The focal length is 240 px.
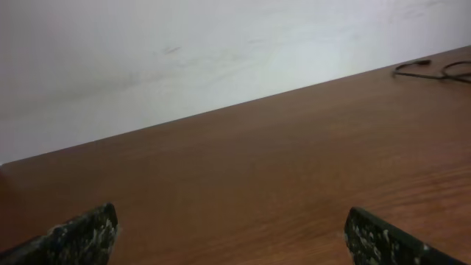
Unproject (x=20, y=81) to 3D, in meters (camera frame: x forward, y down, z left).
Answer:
(0.537, -0.118, 0.490)

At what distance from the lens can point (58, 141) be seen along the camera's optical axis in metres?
0.619

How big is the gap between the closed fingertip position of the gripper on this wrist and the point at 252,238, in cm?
21.0

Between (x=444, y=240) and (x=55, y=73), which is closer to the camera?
(x=444, y=240)

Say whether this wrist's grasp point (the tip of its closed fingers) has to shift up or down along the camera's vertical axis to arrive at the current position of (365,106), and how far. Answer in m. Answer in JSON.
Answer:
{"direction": "up", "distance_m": 0.089}

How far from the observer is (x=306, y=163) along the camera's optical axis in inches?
14.87

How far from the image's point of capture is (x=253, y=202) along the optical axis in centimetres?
33.2

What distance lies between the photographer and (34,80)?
540 millimetres

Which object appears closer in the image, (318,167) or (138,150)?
(318,167)

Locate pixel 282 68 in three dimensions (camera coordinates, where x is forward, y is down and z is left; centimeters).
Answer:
(61.1, -16.4, -11.8)

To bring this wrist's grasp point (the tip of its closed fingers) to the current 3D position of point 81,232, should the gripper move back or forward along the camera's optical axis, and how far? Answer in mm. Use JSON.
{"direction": "back", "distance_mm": 24}

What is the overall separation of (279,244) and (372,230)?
210mm

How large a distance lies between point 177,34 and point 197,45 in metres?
0.049

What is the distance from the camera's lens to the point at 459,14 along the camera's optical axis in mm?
607

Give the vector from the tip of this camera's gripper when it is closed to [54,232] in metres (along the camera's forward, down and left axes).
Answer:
(-0.029, -0.006, 0.050)

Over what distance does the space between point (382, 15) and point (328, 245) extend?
585 mm

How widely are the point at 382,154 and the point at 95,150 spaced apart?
604mm

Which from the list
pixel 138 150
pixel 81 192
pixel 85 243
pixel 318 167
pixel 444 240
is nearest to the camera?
pixel 85 243

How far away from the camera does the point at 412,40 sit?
0.623 metres

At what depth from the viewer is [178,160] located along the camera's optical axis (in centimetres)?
46.5

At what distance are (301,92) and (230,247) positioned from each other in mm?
450

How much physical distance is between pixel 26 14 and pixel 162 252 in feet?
1.790

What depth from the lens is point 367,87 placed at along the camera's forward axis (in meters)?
0.565

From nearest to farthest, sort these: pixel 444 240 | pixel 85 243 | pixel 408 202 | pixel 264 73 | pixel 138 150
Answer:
pixel 85 243
pixel 444 240
pixel 408 202
pixel 138 150
pixel 264 73

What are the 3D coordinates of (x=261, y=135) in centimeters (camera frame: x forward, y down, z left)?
(47.6, 0.5, -5.2)

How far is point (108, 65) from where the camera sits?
0.547 m

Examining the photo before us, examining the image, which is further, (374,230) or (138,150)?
(138,150)
